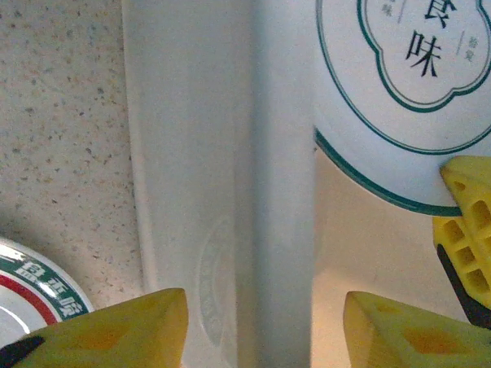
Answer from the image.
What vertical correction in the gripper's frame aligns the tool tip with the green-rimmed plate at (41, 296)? Down by 0.064 meters.
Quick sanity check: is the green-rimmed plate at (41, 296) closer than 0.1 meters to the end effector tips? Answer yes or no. No.
